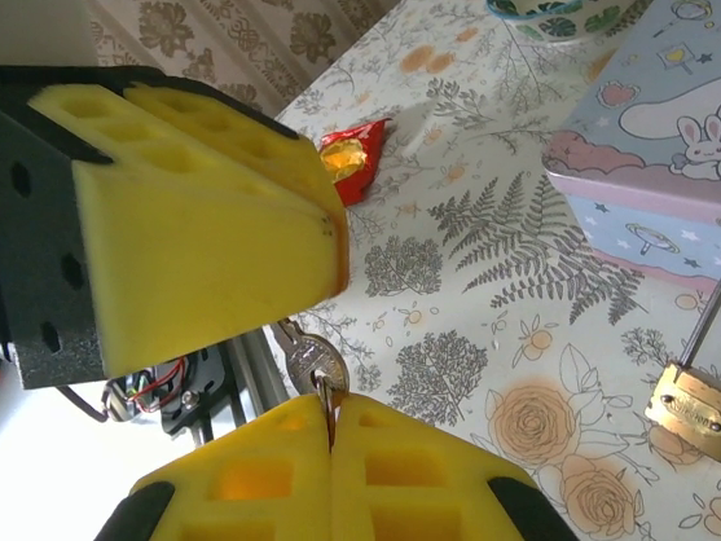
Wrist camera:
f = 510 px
If the photo is flipped horizontally, on which side of the small brass padlock at <694, 405> would the small silver key at <319, 364> appear: left or right?
Answer: right
Suppose the frame gets spun around a half turn. Would the small brass padlock at <694, 405> then be to the left or right of the small silver key at <319, 364>?
Answer: left
If a torch held at the camera lights two identical objects, which ends up lit more strongly, the small brass padlock at <694, 405> or the small silver key at <319, 364>?
Answer: the small silver key
